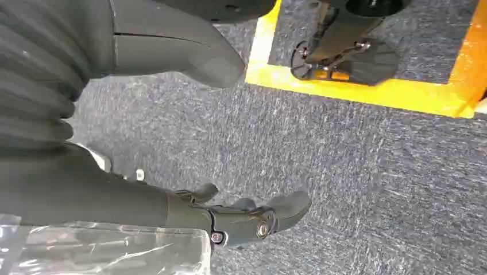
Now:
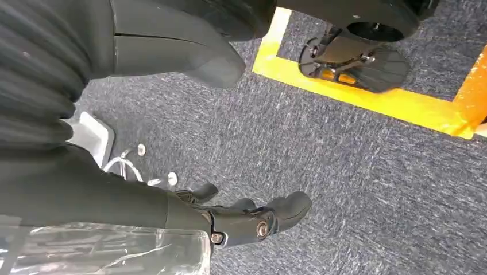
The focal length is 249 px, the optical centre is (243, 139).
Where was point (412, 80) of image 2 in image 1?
[404, 69]
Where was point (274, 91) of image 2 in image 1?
[269, 98]
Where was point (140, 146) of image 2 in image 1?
[138, 171]
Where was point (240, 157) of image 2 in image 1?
[243, 169]
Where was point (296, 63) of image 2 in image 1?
[288, 68]
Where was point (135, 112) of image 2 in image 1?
[131, 137]
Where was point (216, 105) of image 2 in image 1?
[212, 119]
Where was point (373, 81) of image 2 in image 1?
[366, 75]
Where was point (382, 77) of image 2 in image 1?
[374, 69]
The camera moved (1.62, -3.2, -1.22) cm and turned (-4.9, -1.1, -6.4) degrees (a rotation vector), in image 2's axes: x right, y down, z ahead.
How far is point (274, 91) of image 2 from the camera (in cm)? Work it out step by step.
Match in image 1: (269, 98)
Lens distortion: small
Corrected for the turn = (269, 98) rotated by (4.9, 1.1, 6.4) degrees = (280, 79)
Disparity in y = 79 - 91 = -12 px
Pixels from centre = 79 - 139 = -60 px
Depth = (focal length * move down - pixels from centre * move ahead) / disparity = (249 * (-3.2) - (-60) * (-1.22)) / (-12) = (-796.8 - 73.2) / (-12) = -870 / (-12) = 72.5 cm
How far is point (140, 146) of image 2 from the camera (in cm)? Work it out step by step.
Match in image 1: (138, 171)
Lens distortion: small
Corrected for the turn = (138, 171) rotated by (4.9, 1.1, 6.4) degrees = (142, 138)
Disparity in y = 138 - 146 = -8 px, too small to triangulate
Estimated depth ~ 105.0 cm
